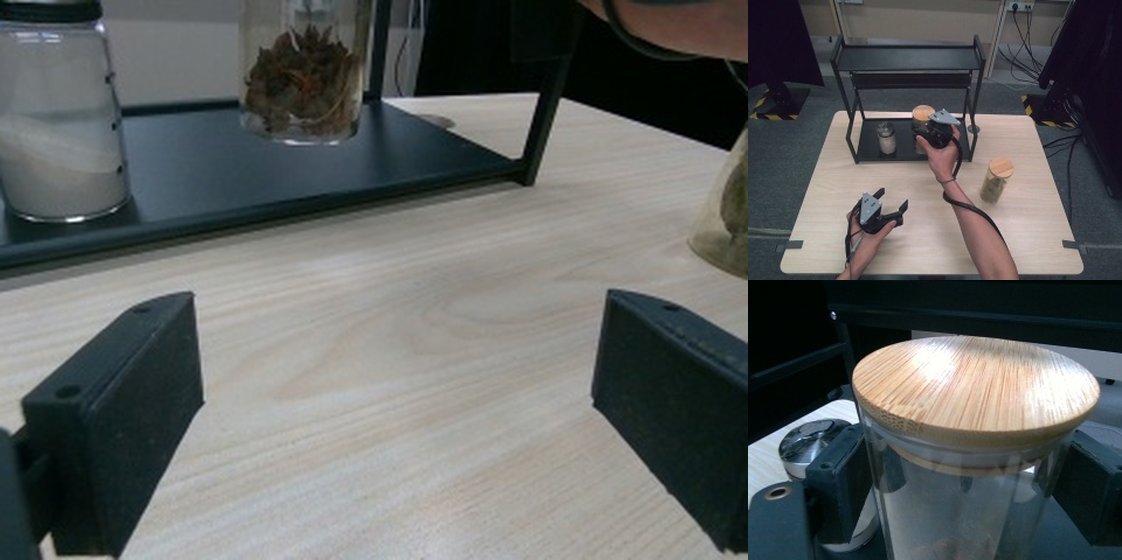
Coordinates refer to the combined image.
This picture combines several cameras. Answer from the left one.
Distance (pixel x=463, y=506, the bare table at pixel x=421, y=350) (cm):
6.7
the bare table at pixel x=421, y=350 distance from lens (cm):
19.9
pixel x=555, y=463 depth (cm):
16.2
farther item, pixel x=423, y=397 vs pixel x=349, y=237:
pixel x=349, y=237
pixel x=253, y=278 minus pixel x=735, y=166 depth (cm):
-4.7
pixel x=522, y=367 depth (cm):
19.9
